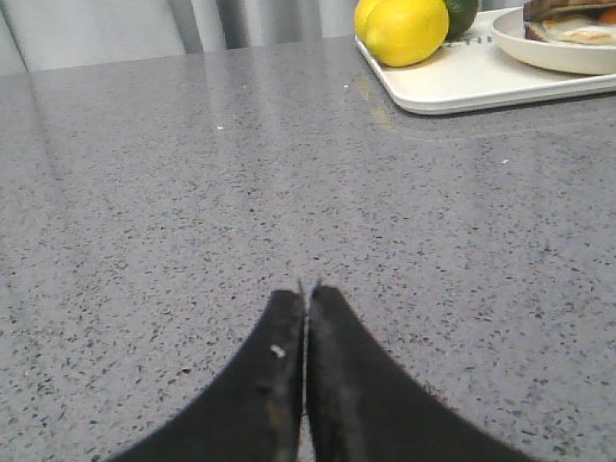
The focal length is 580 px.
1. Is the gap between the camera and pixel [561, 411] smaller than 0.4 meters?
yes
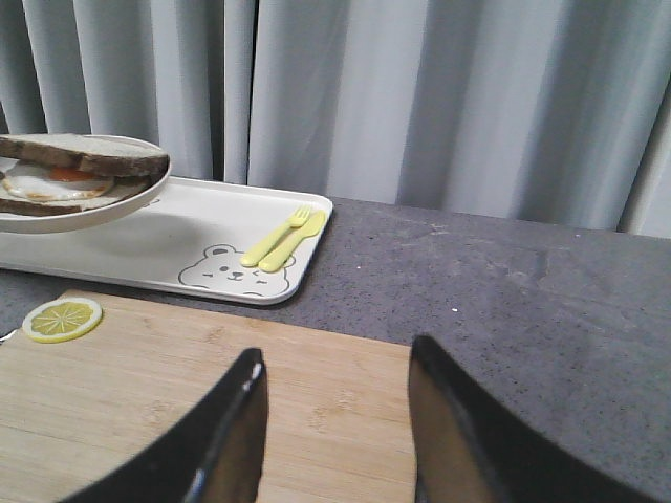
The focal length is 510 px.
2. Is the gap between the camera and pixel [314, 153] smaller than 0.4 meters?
no
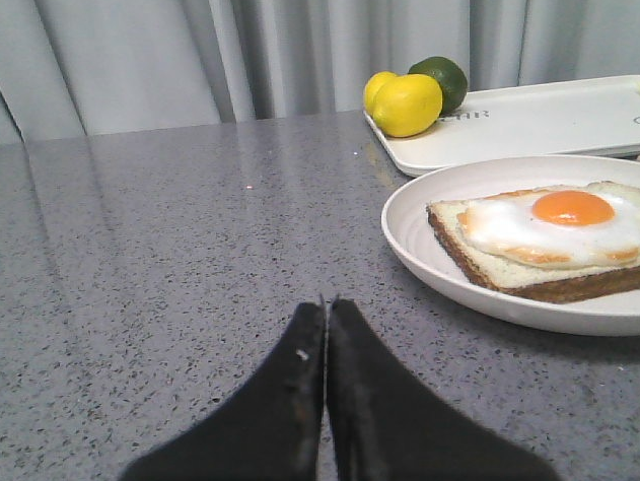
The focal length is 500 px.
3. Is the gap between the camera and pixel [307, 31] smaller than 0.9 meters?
yes
